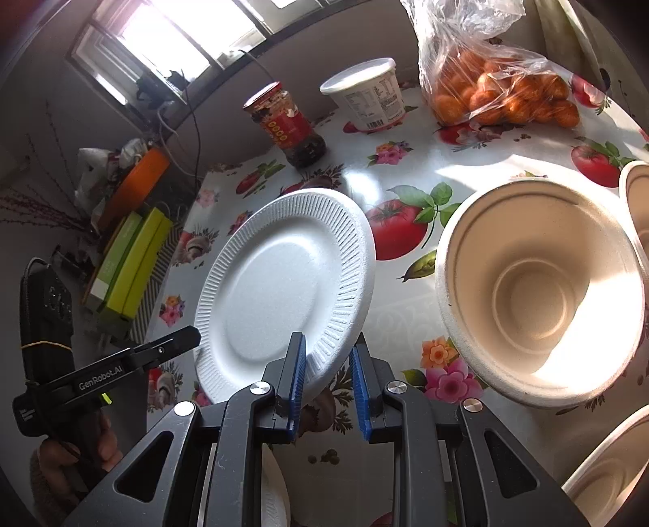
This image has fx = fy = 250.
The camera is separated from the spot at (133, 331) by 15.4 inches.
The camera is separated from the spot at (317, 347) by 4.7 inches.
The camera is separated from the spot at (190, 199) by 25.2 inches.
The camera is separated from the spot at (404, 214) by 8.4 inches.
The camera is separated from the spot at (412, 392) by 2.9 inches.
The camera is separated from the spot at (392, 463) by 4.7 inches.
